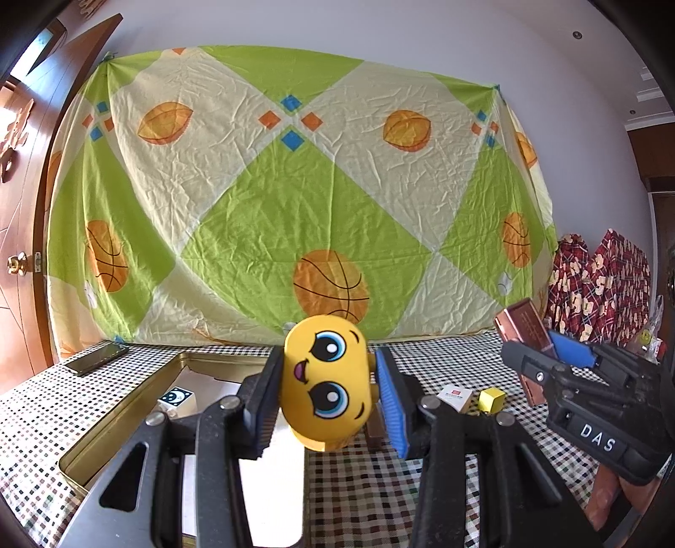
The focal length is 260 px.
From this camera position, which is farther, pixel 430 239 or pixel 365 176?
pixel 430 239

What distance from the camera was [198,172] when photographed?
16.80 inches

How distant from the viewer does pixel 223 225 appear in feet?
1.484

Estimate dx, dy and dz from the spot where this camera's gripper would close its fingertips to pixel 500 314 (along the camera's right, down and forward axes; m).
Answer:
(0.114, -0.017, 0.014)

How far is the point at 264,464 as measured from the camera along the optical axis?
0.192 m

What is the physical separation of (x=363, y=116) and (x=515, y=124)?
569 millimetres

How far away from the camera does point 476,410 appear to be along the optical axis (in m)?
0.275

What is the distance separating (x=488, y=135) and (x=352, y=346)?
77.5cm

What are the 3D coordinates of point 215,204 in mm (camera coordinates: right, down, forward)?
(-220, -162, 444)

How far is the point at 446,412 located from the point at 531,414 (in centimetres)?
31.4

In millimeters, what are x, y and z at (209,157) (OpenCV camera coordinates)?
(-240, -262, 427)

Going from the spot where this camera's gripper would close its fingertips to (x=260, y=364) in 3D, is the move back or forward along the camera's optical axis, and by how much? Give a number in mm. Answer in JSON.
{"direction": "forward", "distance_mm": 219}

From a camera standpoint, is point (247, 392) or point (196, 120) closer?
point (247, 392)

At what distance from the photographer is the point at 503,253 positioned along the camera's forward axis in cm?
57.7

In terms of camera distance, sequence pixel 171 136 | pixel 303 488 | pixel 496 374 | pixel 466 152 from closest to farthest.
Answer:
pixel 303 488 < pixel 496 374 < pixel 171 136 < pixel 466 152

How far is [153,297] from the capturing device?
1.480ft

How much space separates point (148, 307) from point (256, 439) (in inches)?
20.76

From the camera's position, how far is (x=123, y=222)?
16.13 inches

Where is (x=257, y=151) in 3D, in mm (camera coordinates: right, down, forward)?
(-143, -272, 446)

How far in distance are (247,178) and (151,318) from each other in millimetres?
352

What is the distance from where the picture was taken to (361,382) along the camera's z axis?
0.336 ft

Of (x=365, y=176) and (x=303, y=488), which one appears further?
(x=365, y=176)

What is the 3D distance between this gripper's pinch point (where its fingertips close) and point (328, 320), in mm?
21

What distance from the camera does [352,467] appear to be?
0.656 feet

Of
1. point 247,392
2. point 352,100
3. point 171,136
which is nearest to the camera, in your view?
point 247,392

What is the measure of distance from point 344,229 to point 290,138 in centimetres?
22.2

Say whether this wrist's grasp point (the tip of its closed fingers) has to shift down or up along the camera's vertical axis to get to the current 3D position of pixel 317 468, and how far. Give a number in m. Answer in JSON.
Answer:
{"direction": "down", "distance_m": 0.134}
